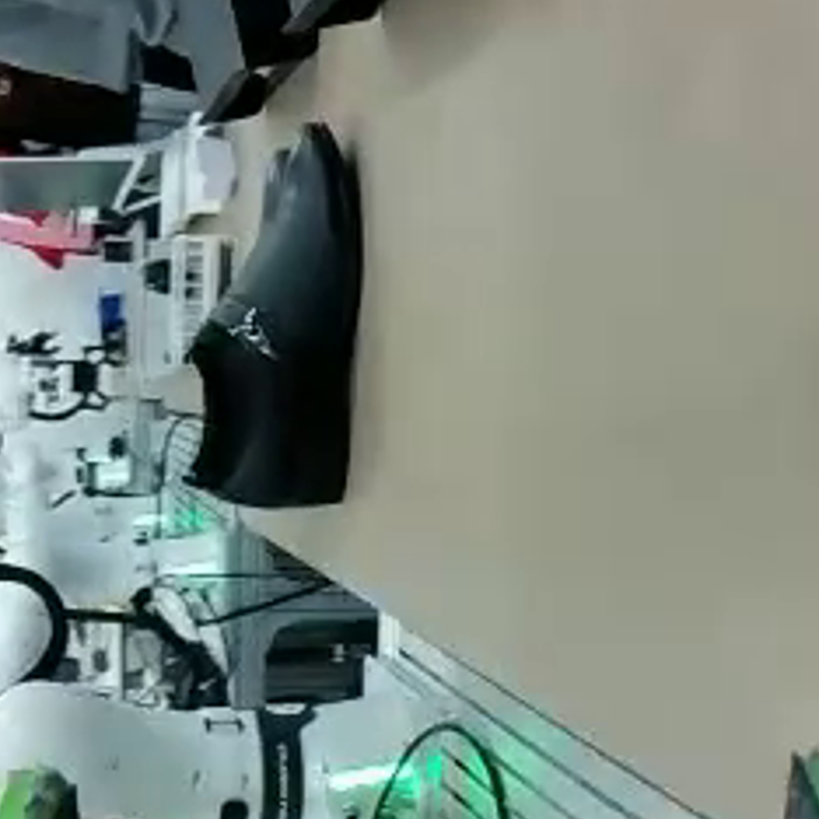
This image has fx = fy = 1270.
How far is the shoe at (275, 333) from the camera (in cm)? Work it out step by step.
True size ≈ 27.0 cm
Opposite edges: (261, 510), (291, 143)
Size in pixels = sqrt((291 - 261)^2 + (510 - 143)^2) = 368 px
Depth = focal length * true size / size in pixels = 1270 * 27.0 / 368 = 93.2 cm
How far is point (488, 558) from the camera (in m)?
0.625
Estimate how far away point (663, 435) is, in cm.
45.9
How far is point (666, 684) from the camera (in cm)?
44.7
